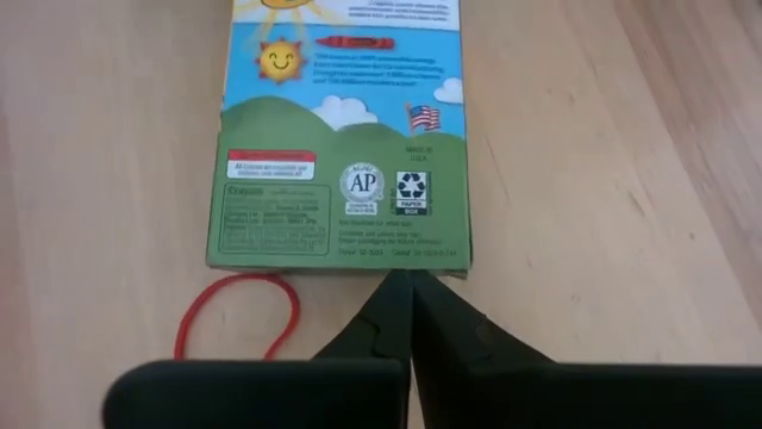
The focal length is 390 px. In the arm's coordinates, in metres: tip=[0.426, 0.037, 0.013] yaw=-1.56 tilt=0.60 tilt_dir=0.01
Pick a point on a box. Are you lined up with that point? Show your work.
Box: pixel (339, 194)
Spot straight below the gripper: (408, 287)
Gap right in the image ≈ -0.022 m
Gap up in the image ≈ 0.024 m
Image right, in the arm's axes = (cos(yaw), sin(yaw)) = (cos(-1.56), sin(-1.56)) = (0.011, -1.000)
Image up, in the arm's axes = (-sin(yaw), cos(yaw)) = (1.000, 0.011)
Move = gap right × image right + gap up × image up = -0.022 × (0.011, -1.000) + 0.024 × (1.000, 0.011) = (0.024, 0.022) m
Goal = tip + move = (0.426, 0.037) + (0.024, 0.022) = (0.450, 0.059) m
Length of the move = √(0.024² + 0.022²) = 0.033 m
Lined up (within 0.02 m)? 0.033 ≥ 0.02, so no
